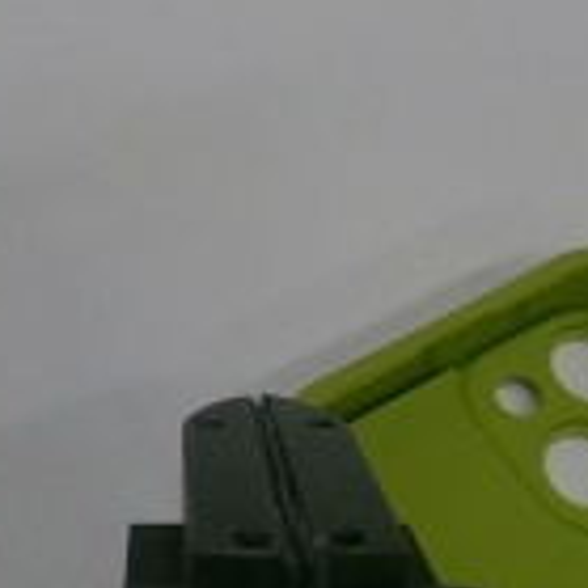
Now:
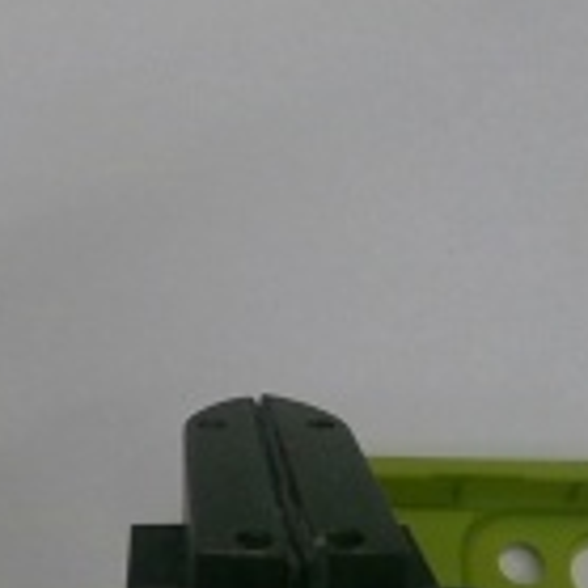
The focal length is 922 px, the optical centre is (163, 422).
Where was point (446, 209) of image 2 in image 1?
out of view
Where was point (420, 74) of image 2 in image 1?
out of view
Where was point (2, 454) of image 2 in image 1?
[530, 189]
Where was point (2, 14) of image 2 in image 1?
out of view
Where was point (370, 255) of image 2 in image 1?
out of view
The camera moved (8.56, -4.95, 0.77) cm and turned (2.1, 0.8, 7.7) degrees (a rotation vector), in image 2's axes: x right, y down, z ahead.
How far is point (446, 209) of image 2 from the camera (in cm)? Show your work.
Same point in image 1: out of view, so can't triangulate
Estimated depth ≈ 18.6 cm
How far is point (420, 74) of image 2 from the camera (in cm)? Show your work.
Same point in image 1: out of view, so can't triangulate
Estimated depth ≈ 20.6 cm
